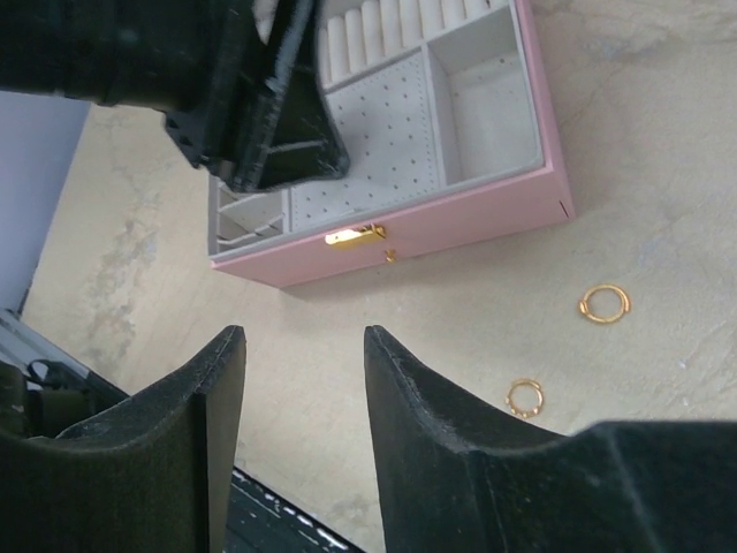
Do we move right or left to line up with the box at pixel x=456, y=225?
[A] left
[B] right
[B] right
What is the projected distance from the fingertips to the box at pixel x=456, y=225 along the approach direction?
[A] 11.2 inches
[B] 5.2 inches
[B] 5.2 inches
